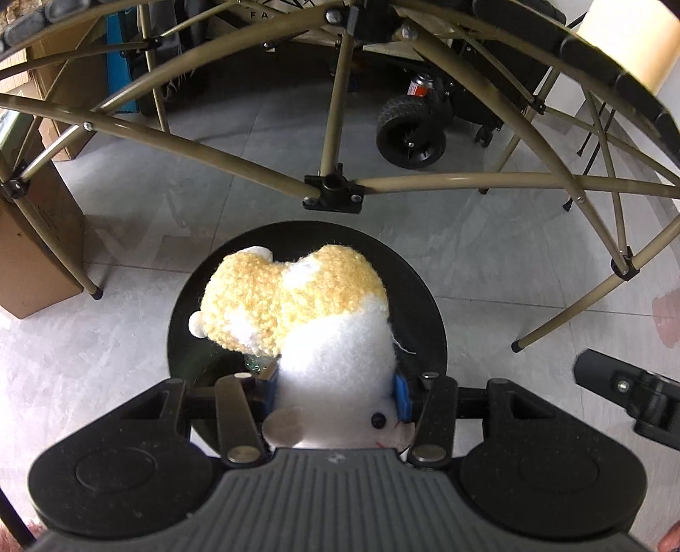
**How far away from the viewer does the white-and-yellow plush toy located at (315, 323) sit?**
Depth: 13.3 cm.

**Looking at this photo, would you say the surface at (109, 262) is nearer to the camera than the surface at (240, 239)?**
no

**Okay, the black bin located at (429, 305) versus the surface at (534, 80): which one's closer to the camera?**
The black bin located at (429, 305), by the look of it.

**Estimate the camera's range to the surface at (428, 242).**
65.4 cm from the camera.

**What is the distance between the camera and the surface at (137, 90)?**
I'd estimate 16.3 cm.

